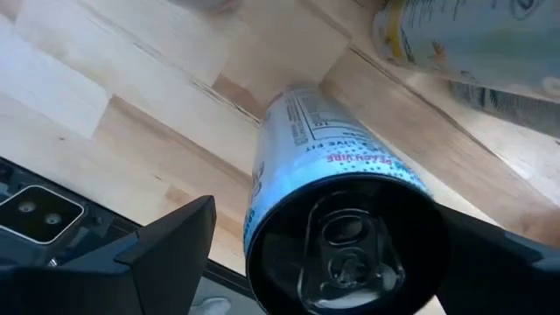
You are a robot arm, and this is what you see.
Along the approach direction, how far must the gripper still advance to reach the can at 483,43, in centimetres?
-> 0.7 cm
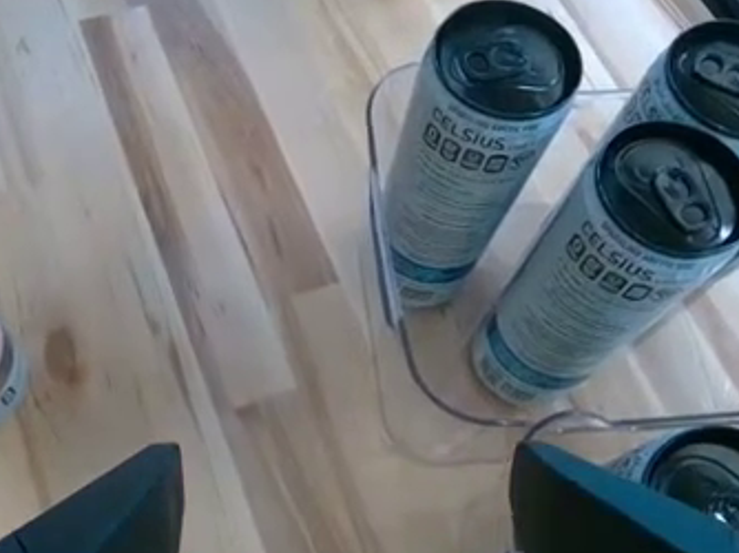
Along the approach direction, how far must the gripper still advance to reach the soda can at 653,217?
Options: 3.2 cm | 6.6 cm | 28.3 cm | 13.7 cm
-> 13.7 cm
